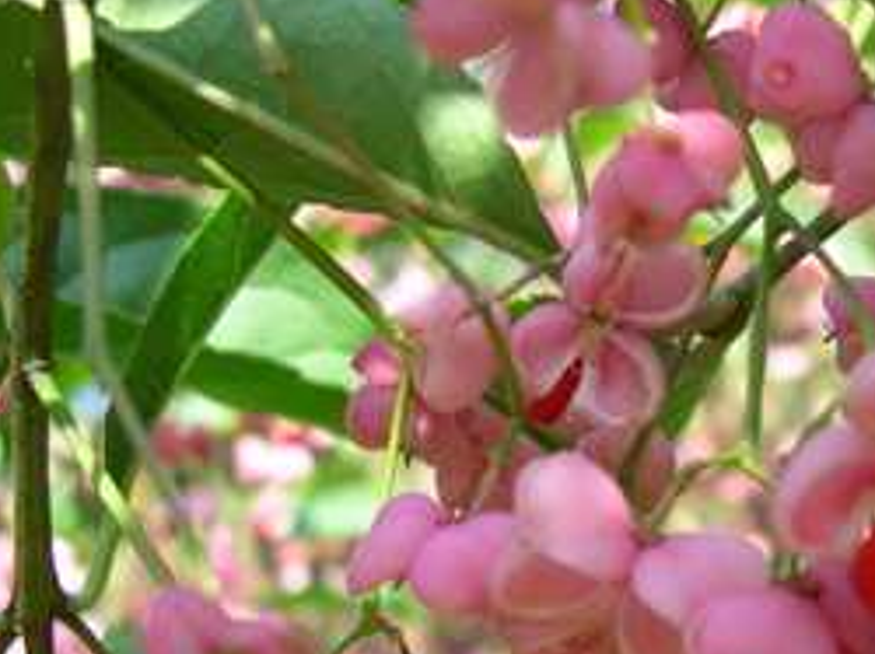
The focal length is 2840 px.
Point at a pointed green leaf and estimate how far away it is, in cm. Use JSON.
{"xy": [187, 320], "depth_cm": 21.2}
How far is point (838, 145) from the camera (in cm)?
17.3
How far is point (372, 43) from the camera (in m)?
0.186
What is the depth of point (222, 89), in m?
0.181
